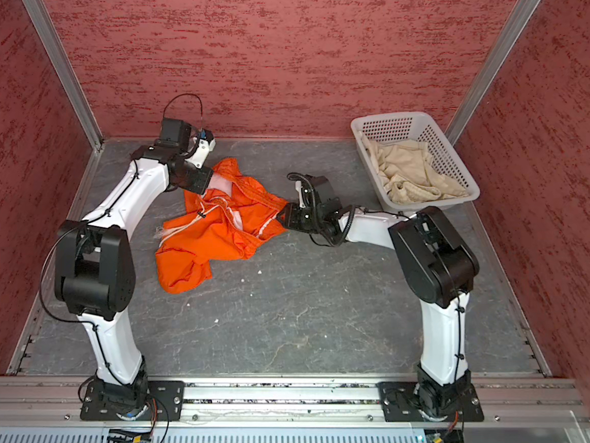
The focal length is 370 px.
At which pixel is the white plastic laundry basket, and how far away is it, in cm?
(411, 164), 111.2 cm
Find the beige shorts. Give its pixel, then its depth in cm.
(404, 169), 110.9 cm
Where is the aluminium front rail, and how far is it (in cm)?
(206, 398), 76.6 cm
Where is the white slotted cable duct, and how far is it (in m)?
(6, 441), 0.711 m
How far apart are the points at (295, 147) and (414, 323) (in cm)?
62.4
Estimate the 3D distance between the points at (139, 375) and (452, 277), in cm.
56.0
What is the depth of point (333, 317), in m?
0.873
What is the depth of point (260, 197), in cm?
102.5
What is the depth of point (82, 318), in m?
0.541
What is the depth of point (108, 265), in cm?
49.5
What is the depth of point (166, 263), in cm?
92.5
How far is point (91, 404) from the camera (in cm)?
74.6
